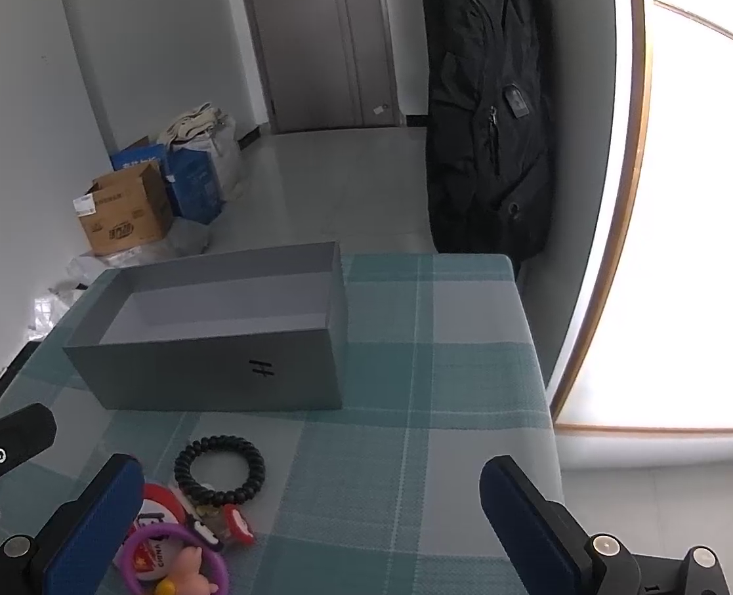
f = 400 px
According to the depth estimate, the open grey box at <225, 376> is 8.6 in from the camera.
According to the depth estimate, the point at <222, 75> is 76.0 in from the camera.
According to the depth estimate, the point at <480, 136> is 17.3 in from the camera.
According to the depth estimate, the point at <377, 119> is 93.3 in from the camera.
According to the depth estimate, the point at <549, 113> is 16.5 in from the camera.
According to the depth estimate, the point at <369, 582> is 5.9 in from the camera.
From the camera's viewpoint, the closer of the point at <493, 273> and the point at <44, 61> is the point at <493, 273>.
